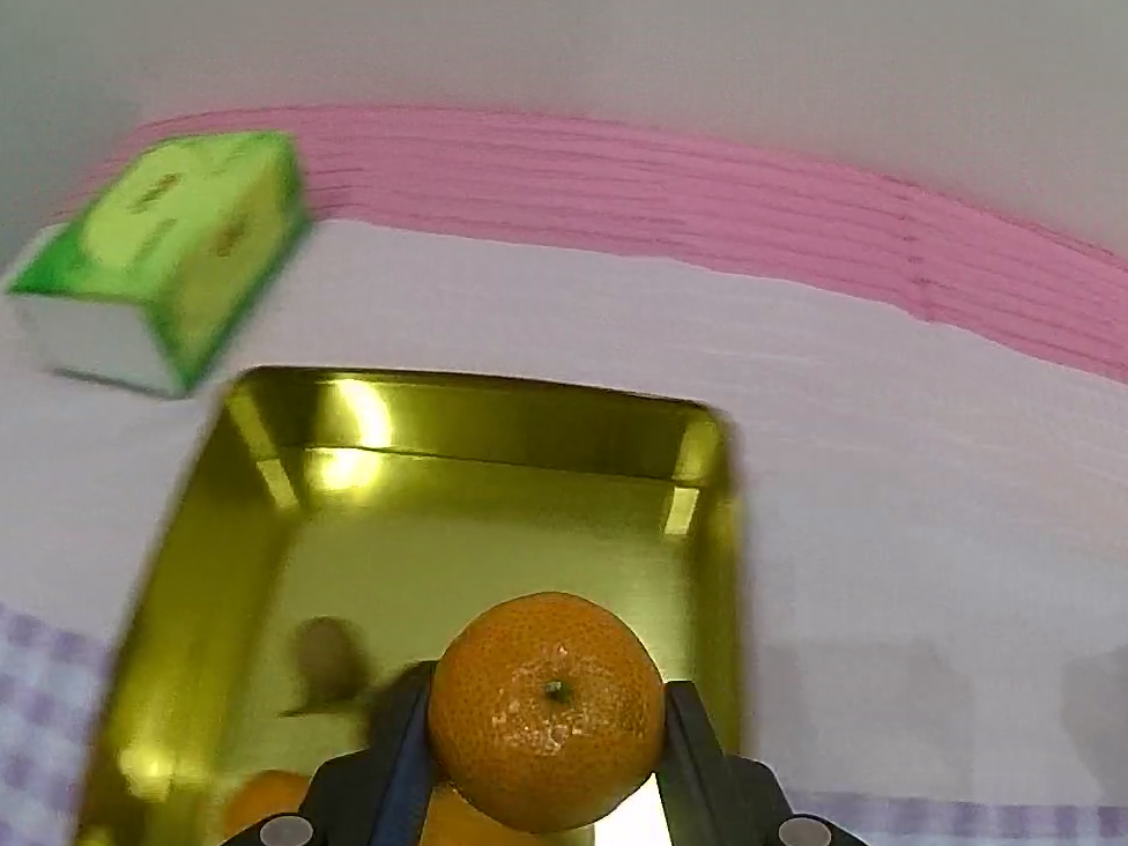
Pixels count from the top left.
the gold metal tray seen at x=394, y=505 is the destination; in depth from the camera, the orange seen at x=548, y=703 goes farther
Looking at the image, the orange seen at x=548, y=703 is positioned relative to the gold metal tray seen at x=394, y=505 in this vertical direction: down.
